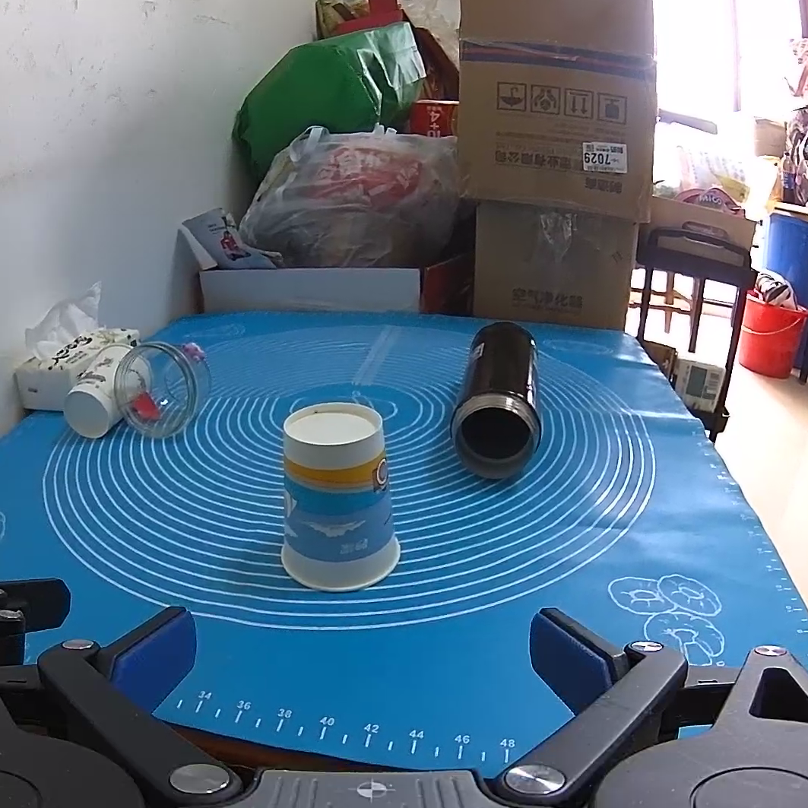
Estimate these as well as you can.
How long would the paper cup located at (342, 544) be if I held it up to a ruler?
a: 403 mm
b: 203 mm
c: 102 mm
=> c
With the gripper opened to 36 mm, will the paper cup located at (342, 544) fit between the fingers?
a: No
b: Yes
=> a
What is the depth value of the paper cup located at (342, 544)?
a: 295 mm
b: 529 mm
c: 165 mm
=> a
